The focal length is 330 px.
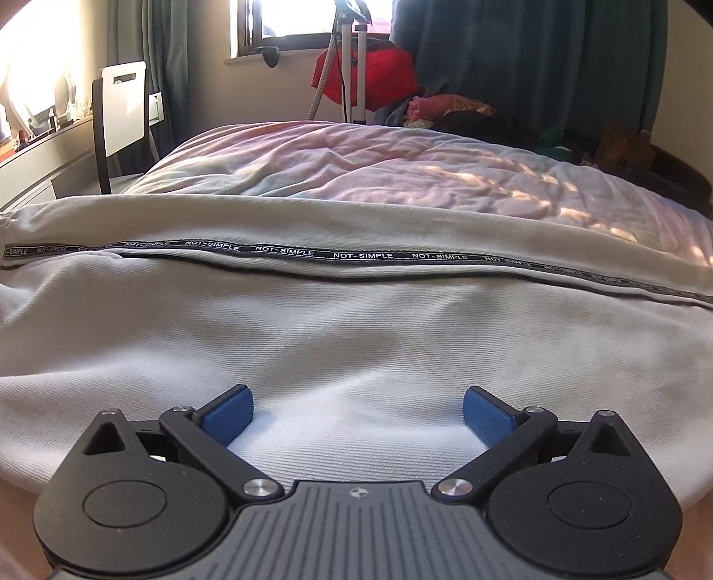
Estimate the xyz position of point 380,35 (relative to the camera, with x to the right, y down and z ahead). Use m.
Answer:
(0.089, -1.279, 1.152)

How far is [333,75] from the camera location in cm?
100.7

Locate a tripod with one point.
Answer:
(352,67)

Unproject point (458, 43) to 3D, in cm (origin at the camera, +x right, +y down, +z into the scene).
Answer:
(44.3, -120.9, 109.7)

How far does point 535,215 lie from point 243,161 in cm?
39.2

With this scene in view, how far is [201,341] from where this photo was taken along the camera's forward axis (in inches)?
6.79

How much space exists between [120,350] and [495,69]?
5.701 ft

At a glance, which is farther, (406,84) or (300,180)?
(406,84)

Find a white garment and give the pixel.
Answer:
[357,321]

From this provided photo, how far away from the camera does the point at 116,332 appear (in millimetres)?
161

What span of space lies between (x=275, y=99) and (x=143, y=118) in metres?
0.666

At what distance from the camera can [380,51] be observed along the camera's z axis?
3.192ft

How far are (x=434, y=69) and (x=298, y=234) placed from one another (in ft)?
4.781

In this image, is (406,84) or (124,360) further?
(406,84)

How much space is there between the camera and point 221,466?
68 mm

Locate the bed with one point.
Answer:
(357, 165)

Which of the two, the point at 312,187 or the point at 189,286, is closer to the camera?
the point at 189,286

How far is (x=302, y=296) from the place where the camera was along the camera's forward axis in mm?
199

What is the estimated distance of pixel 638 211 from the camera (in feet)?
1.472

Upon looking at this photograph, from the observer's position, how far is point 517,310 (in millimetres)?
198

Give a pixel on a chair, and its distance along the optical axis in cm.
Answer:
(120, 116), 83.3 cm

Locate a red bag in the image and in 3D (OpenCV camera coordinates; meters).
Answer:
[379, 76], at (0.069, -0.878, 1.023)
